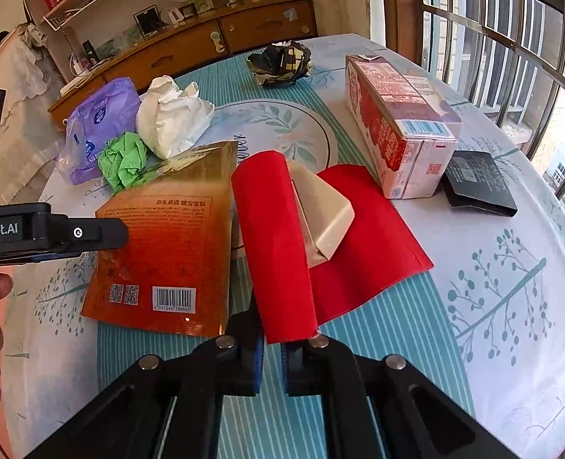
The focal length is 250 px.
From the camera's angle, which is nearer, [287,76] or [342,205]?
[342,205]

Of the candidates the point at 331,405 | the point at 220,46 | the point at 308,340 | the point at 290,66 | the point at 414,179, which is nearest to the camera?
the point at 331,405

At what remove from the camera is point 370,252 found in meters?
0.129

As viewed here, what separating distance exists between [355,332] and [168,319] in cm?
10.7

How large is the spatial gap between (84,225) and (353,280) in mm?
147

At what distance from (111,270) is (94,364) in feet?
0.248

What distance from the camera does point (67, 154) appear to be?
16.9 cm

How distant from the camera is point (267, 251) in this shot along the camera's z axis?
3.70 inches

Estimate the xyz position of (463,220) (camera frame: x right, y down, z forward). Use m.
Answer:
(0.125, -0.006, 0.139)

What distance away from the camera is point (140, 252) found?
0.483 ft

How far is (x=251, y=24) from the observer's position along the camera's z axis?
2.184 feet

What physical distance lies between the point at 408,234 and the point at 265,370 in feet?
0.366

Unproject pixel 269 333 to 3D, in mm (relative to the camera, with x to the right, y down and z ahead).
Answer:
(-4, 37, 84)

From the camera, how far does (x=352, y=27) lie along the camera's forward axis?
49.7 centimetres

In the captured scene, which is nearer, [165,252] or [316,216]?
[316,216]

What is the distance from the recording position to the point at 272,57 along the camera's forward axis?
9.02 inches

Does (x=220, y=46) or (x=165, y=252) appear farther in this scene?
(x=220, y=46)

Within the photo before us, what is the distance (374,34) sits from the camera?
0.479 metres

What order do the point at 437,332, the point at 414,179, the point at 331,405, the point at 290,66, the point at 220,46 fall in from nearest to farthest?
the point at 331,405 < the point at 437,332 < the point at 414,179 < the point at 290,66 < the point at 220,46

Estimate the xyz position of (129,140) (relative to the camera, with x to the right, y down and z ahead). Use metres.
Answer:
(-0.153, -0.089, 0.204)

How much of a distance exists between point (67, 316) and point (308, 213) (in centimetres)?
22.3

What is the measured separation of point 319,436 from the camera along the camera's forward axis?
92 mm

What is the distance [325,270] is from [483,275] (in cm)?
10.4
